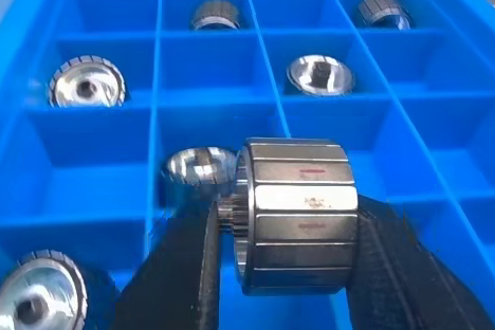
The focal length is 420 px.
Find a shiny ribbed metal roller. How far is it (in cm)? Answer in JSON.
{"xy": [289, 214], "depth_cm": 8.0}
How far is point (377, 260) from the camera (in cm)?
7.1
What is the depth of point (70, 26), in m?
0.227
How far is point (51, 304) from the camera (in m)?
0.119
